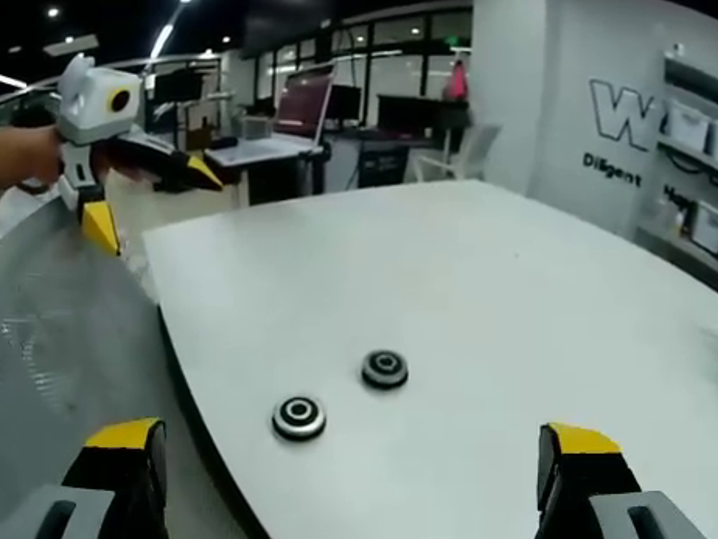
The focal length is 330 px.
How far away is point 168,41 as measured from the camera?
3.146 metres

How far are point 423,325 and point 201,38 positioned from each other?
5015mm

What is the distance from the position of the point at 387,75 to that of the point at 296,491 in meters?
4.167

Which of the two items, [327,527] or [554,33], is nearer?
[327,527]

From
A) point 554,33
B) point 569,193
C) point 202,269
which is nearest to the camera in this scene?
point 202,269

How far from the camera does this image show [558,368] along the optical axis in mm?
325

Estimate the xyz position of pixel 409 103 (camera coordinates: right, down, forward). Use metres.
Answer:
(0.492, -1.598, 2.857)

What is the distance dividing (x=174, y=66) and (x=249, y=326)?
4.963 meters

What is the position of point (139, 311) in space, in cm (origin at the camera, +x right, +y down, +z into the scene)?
(-25.8, 5.0, 32.3)

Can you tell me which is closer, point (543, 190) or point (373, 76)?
point (543, 190)

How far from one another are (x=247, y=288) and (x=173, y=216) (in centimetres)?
254.5

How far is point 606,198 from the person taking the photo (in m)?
0.971

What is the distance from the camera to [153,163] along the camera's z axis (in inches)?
10.55

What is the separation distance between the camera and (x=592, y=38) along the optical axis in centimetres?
147.0

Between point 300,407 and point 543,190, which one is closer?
point 300,407

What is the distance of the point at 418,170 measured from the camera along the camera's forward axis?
6.649 feet

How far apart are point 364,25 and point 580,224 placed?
390.3cm

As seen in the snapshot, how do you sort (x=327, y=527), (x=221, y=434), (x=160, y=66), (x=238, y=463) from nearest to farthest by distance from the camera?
(x=327, y=527) < (x=238, y=463) < (x=221, y=434) < (x=160, y=66)

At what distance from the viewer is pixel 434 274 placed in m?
0.505

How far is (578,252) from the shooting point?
66.4 cm

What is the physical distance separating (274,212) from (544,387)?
60.2 centimetres

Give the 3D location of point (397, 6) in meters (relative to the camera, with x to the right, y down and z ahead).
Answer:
(0.424, -2.820, 2.692)

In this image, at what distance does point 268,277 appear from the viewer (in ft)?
1.483
